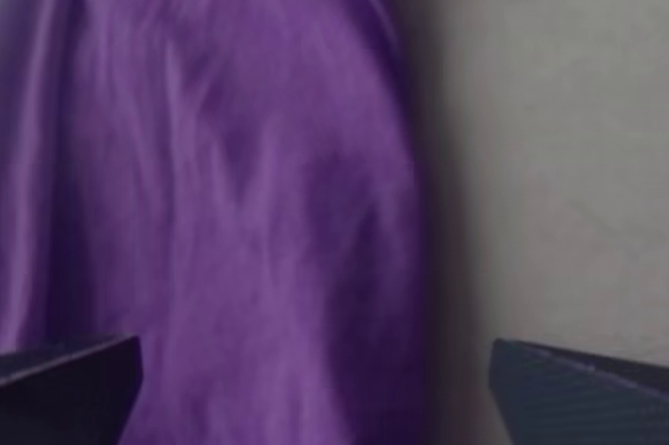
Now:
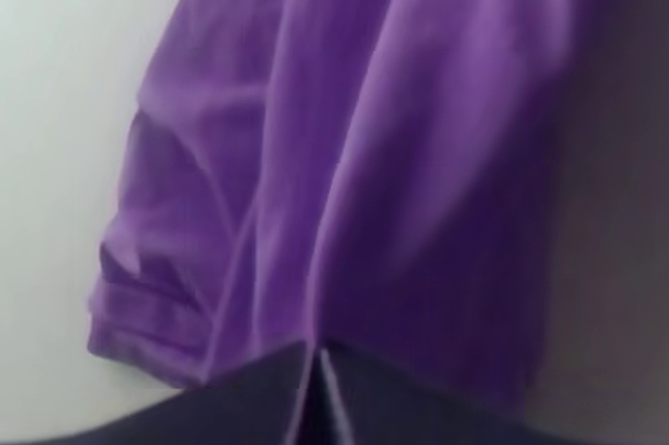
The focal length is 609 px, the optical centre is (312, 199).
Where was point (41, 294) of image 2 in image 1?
out of view
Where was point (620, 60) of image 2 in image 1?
[416, 66]
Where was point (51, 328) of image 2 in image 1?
out of view
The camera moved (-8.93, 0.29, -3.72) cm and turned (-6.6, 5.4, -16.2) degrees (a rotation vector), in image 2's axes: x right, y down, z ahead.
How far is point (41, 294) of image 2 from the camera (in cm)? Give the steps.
In image 1: out of view, so can't triangulate
Estimated depth ≈ 29.5 cm
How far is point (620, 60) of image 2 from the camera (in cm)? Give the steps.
In image 1: (416, 66)
Lens distortion: too large to triangulate
Estimated depth ≈ 20.3 cm
